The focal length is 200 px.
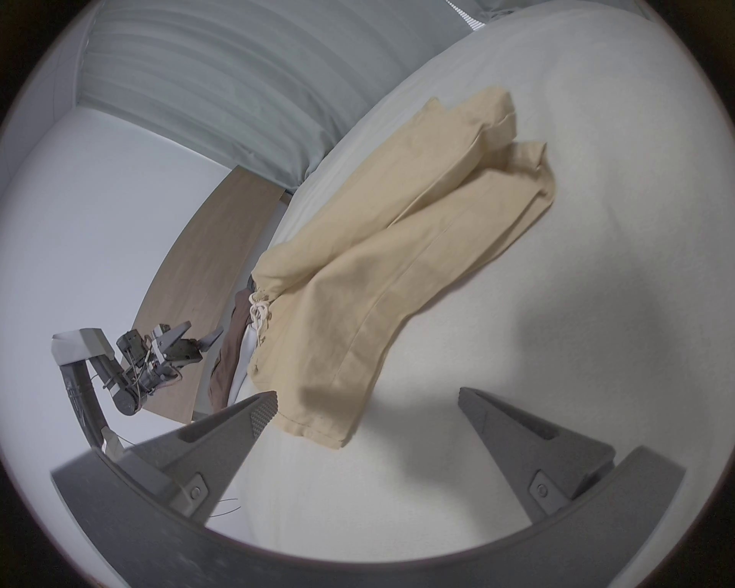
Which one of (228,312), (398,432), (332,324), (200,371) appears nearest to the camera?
(398,432)

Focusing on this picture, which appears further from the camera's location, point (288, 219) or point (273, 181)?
point (273, 181)

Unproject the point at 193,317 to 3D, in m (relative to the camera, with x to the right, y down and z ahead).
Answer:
(-0.807, 0.106, 0.737)

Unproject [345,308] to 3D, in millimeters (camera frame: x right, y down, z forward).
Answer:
(-13, 8, 118)

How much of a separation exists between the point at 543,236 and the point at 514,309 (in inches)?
1.45

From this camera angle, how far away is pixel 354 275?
112mm

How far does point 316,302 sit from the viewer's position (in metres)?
0.11

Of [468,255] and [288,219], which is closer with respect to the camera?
[468,255]

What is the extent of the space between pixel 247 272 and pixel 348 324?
107.3cm

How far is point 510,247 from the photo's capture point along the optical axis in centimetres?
8.1

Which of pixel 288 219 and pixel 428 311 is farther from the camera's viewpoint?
pixel 288 219

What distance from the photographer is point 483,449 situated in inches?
2.30

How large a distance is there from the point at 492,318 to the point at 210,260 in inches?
46.07

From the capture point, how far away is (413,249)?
102 millimetres

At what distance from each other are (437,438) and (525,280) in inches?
3.14

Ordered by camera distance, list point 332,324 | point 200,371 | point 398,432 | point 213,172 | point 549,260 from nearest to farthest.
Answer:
point 549,260, point 398,432, point 332,324, point 200,371, point 213,172

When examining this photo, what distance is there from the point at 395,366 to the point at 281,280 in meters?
0.20

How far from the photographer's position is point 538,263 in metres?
0.07

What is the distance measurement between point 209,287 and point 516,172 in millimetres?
1131

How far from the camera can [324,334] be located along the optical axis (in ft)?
0.39

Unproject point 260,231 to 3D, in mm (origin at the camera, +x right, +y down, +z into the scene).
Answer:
(-639, -378, 1070)

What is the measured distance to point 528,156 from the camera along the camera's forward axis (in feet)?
0.26

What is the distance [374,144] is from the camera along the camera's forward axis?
339 millimetres
